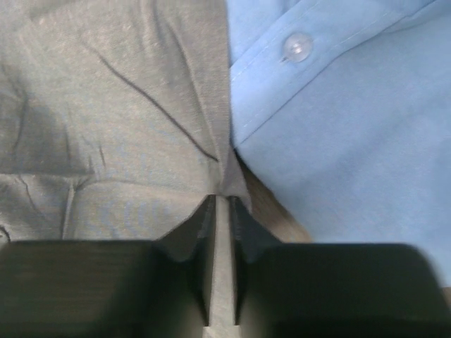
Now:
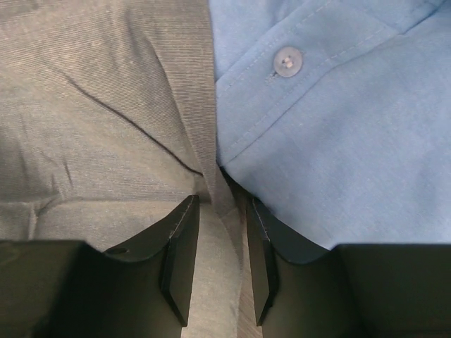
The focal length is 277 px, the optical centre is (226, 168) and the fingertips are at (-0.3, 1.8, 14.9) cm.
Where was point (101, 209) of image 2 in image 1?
[129, 190]
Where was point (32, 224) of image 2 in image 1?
[70, 197]
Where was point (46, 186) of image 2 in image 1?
[84, 166]
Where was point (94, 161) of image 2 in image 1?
[123, 147]
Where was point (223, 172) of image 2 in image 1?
[236, 154]
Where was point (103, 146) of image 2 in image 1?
[129, 133]
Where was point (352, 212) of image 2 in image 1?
[362, 195]
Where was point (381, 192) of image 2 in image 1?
[393, 177]
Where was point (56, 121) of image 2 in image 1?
[93, 109]
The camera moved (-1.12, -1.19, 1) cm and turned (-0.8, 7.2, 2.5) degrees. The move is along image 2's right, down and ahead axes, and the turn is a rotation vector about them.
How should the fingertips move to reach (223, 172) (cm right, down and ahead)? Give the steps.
Same point in image 1: (236, 154)
Lens distortion: small
With the camera's turn undone = (236, 154) rotated by (0.8, -7.2, -2.5) degrees = (200, 150)
Shift in x = 200 - 223 = -23 px
Pixels from centre = 200 - 226 = -26 px
Depth = (focal length * move right - pixels from centre * move ahead) / shift = (277 * (-1.12) - (-26) * 1) / (-23) = (-310.24 - (-26)) / (-23) = -284.24 / (-23) = 12.4 cm
Right of the camera = (x - centre x) * depth / focal length = (223 - 226) * 12.4 / 277 = -0.1 cm
Down from the camera = (y - centre y) * depth / focal length = (172 - 168) * 12.4 / 277 = 0.2 cm
From the fingertips = (right, down, depth) - fingertips = (-0.1, 0.2, 12.4) - (-0.3, 1.8, 14.9) = (0.2, -1.6, -2.5) cm
If I closed now, would that point be between the fingertips? no
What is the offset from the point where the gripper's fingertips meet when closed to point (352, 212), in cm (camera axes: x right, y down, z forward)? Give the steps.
Same point in image 1: (362, 195)
Lens distortion: small
With the camera's turn undone = (362, 195) rotated by (0.8, -7.2, -2.5) degrees = (322, 185)
Shift in x = 322 - 352 = -30 px
Pixels from centre = 322 - 226 = 96 px
Depth = (focal length * move right - pixels from centre * move ahead) / shift = (277 * (-1.12) - 96 * 1) / (-30) = (-310.24 - 96) / (-30) = -406.24 / (-30) = 13.5 cm
Right of the camera = (x - centre x) * depth / focal length = (352 - 226) * 13.5 / 277 = 6.1 cm
Down from the camera = (y - centre y) * depth / focal length = (212 - 168) * 13.5 / 277 = 2.1 cm
From the fingertips = (right, down, depth) - fingertips = (6.1, 2.1, 13.5) - (-0.3, 1.8, 14.9) = (6.4, 0.3, -1.4) cm
If I closed now, would that point be between the fingertips? no
